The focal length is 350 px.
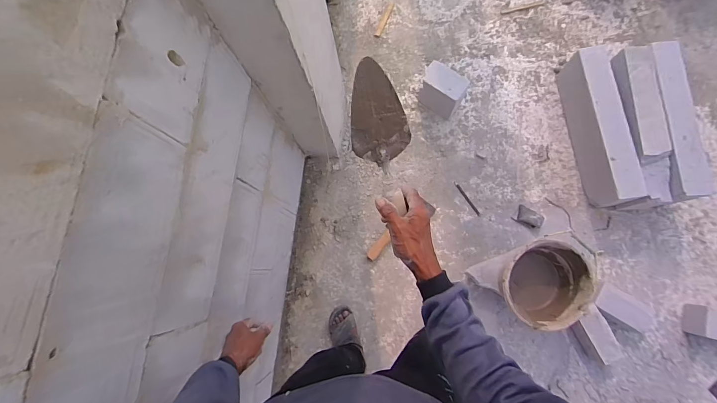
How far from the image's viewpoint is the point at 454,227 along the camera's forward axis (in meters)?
1.485

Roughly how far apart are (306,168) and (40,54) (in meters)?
1.183

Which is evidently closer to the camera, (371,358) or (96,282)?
(96,282)

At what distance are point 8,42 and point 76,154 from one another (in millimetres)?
133

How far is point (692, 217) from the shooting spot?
143.7 cm

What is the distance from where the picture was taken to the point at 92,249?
0.467 metres

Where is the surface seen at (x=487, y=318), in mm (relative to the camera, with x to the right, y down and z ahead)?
(529, 482, 1421)

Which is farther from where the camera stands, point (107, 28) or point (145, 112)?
point (145, 112)

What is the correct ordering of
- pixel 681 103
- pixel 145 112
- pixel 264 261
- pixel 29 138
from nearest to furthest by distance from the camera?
1. pixel 29 138
2. pixel 145 112
3. pixel 264 261
4. pixel 681 103

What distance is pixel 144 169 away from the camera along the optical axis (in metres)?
0.550

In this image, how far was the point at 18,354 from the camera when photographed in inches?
15.14

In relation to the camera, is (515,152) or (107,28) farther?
(515,152)

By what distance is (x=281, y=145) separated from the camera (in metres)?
1.202

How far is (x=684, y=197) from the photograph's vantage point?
4.190 feet

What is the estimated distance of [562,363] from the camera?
1.370 m

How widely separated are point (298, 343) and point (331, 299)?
22.4 centimetres

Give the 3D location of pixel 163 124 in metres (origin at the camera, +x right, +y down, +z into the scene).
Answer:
(-0.328, -0.130, 0.581)

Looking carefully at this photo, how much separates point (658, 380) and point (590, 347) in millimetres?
338

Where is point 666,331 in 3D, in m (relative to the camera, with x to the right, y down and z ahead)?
(1.215, 0.513, 1.361)

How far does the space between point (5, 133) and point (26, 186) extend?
59 millimetres

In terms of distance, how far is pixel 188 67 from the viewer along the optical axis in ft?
2.068

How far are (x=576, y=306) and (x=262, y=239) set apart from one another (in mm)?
1039

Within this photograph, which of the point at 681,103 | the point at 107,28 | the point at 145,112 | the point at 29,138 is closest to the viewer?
the point at 29,138
